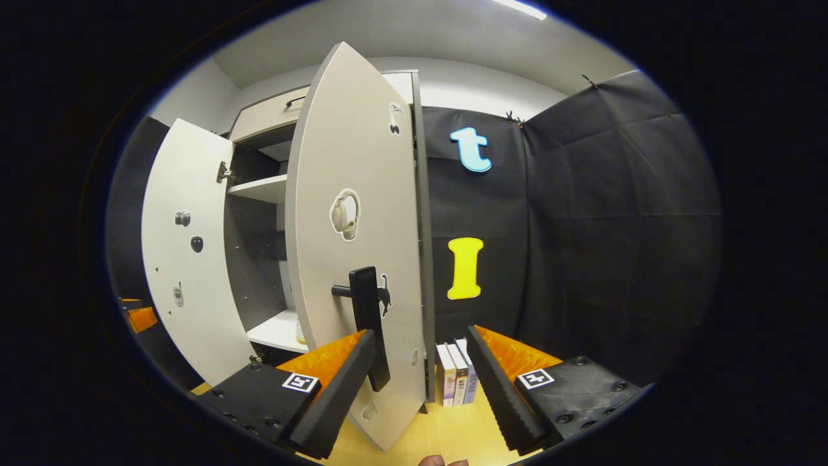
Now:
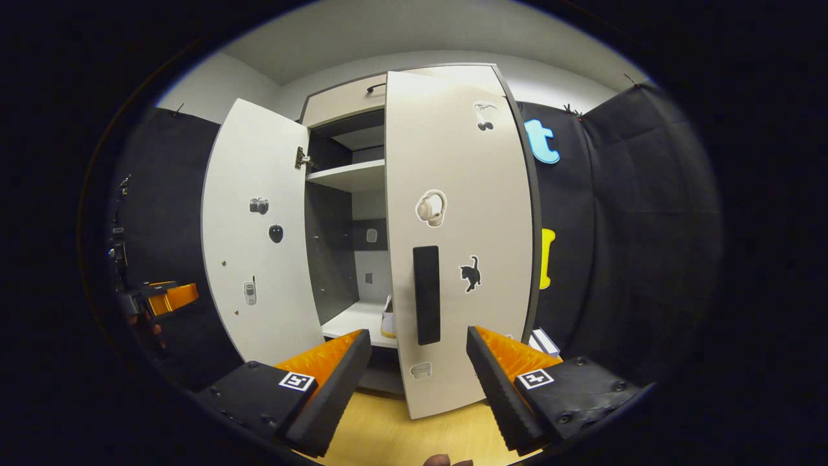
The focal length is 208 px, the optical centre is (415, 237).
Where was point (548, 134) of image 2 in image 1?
[482, 142]
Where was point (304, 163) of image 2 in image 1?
[225, 177]
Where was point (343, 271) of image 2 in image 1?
[268, 280]
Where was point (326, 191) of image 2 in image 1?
[248, 203]
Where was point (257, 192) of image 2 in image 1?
[181, 206]
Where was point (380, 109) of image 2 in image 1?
[295, 122]
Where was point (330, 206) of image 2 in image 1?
[253, 217]
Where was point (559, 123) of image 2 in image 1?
[497, 131]
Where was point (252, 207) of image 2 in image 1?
[177, 220]
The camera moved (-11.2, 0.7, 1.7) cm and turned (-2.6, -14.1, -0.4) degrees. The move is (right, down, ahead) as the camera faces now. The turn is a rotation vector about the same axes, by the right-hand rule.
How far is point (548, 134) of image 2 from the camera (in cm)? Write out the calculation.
Same point in image 1: (482, 142)
Lens distortion: too large to triangulate
Depth by eye ≈ 76.4 cm
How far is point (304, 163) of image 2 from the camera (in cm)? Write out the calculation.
Same point in image 1: (225, 177)
Lens distortion: too large to triangulate
Depth by eye ≈ 40.3 cm
